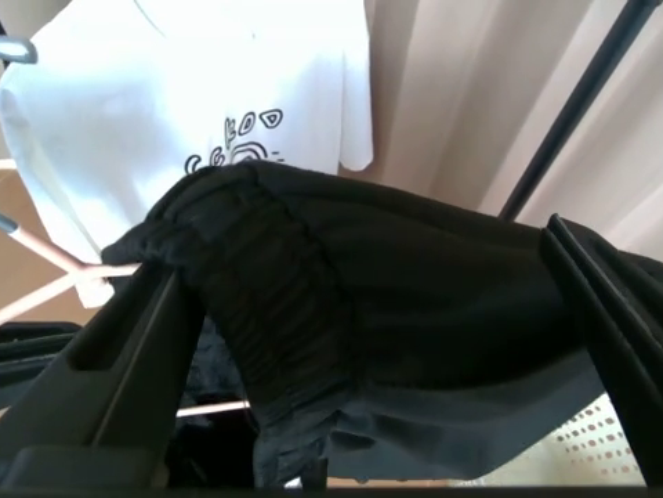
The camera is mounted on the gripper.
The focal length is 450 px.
**Question:** depth of the spot at x=602, y=103 relative to the spot at x=261, y=71, how much more
(in mm) Reply in plain English.
**Answer:** Depth-wise, the spot at x=602, y=103 exceeds the spot at x=261, y=71 by 132 mm.

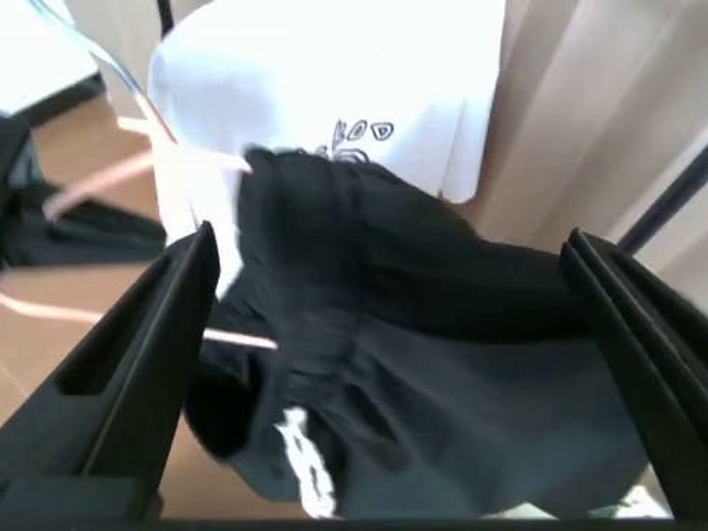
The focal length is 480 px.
**Question:** depth of the spot at x=295, y=84 relative to the spot at x=702, y=183, how much more
(in mm) Reply in plain English.
**Answer:** Depth-wise, the spot at x=295, y=84 exceeds the spot at x=702, y=183 by 165 mm.

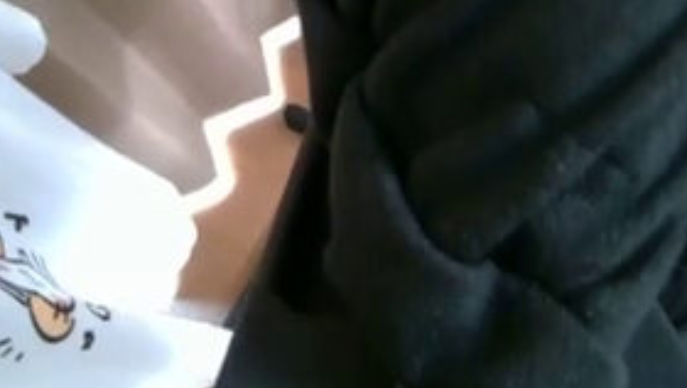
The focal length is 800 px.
**Question:** depth of the spot at x=111, y=84 relative to the spot at x=92, y=332, how much more
(in mm) Reply in plain English.
**Answer:** Depth-wise, the spot at x=111, y=84 exceeds the spot at x=92, y=332 by 400 mm.

